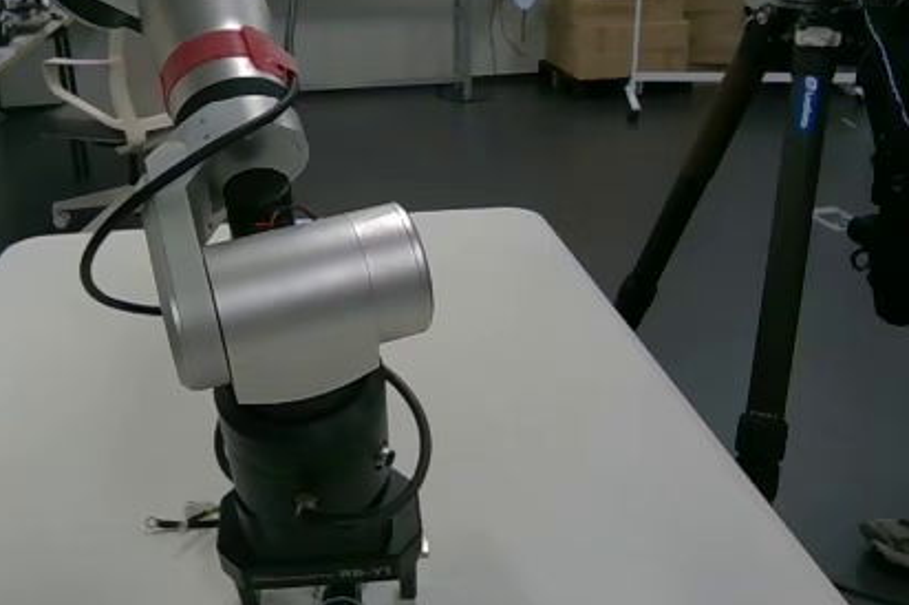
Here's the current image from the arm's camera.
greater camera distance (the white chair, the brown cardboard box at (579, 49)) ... the brown cardboard box
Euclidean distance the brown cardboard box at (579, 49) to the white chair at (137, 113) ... 261.7 centimeters
